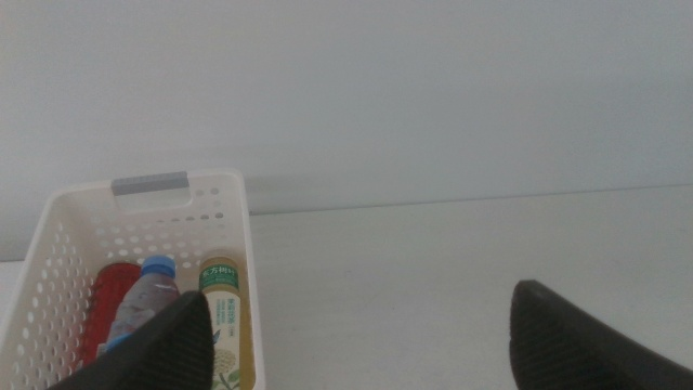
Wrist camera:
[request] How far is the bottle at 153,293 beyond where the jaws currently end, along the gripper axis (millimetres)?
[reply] Roughly 282 mm
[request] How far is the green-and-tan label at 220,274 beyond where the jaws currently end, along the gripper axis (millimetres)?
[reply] Roughly 346 mm
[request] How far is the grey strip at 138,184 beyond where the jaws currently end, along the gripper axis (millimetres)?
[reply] Roughly 365 mm
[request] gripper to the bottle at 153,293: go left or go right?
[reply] Left
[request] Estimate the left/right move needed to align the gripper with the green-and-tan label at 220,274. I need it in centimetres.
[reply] 13.5 cm left
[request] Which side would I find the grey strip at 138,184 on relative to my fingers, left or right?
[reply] Left
